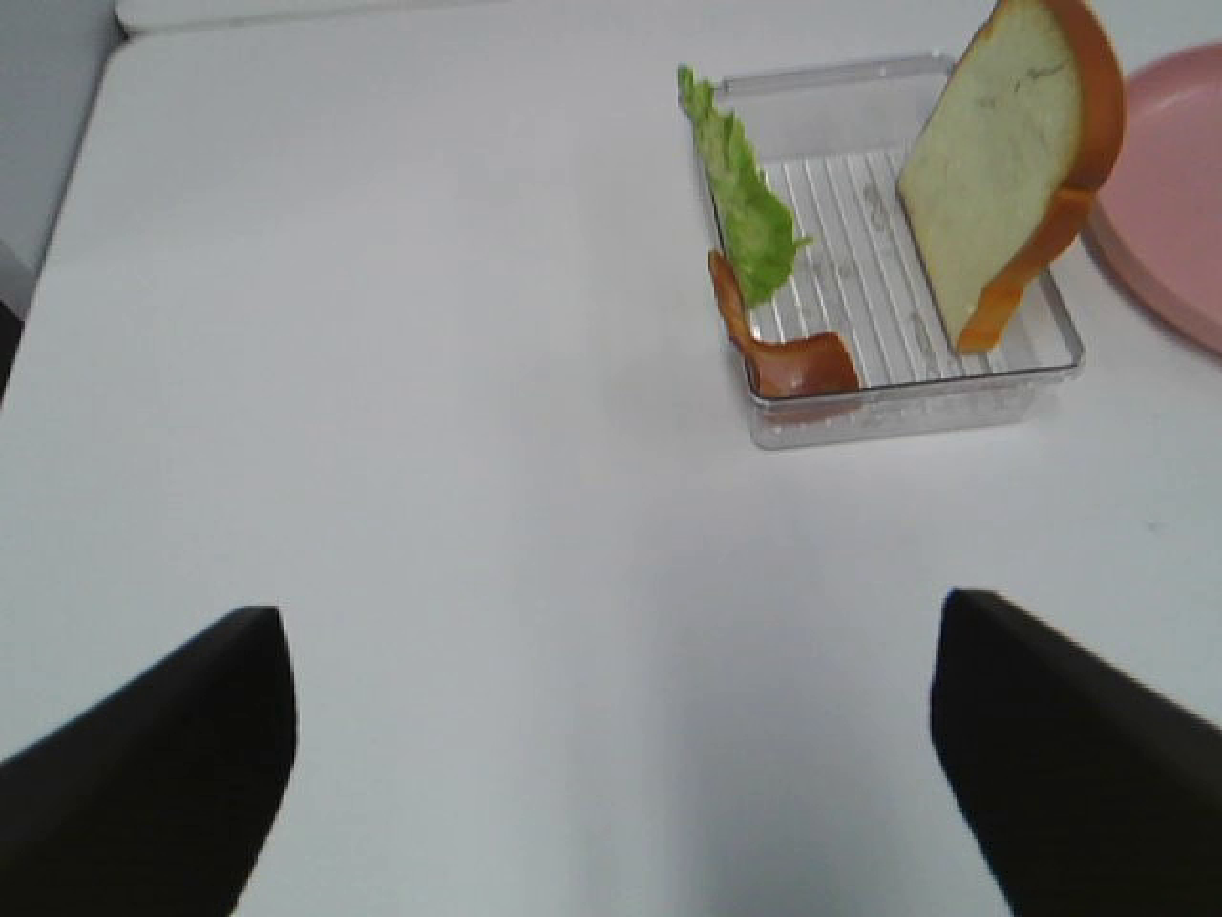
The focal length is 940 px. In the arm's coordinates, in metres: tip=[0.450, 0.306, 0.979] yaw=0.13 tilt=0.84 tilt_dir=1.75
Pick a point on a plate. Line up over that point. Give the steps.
Plate: at (1156, 220)
Going straight down, the gripper lands at: (628, 822)
Offset right in the picture ~ 0.256 m
Offset up in the picture ~ 0.268 m
Picture right, in the arm's axes = (cos(yaw), sin(yaw)) = (cos(0.13), sin(0.13)) = (0.992, 0.130)
Picture up, in the arm's axes = (-sin(yaw), cos(yaw)) = (-0.130, 0.992)
Move = offset right * picture right + offset up * picture up = 0.256 * (0.992, 0.130) + 0.268 * (-0.130, 0.992) = (0.219, 0.299) m
Goal = tip + move = (0.450, 0.306) + (0.219, 0.299) = (0.669, 0.605) m
Length of the move = sqrt(0.219**2 + 0.299**2) = 0.371 m
Lined up already (within 0.02 m)? 0.371 >= 0.02, so no
